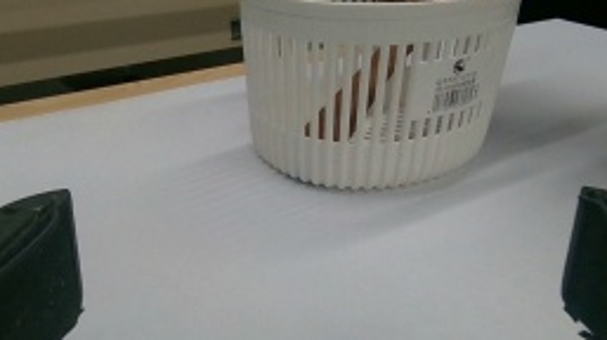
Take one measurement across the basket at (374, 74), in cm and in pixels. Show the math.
Physical size ~ 14.9 cm
Edges: (241, 13), (491, 112)
Size in pixels = sqrt((491 - 241)**2 + (112 - 13)**2) = 269 px
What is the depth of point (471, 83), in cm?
26.3
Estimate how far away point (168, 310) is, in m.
0.208
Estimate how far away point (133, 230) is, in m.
0.257
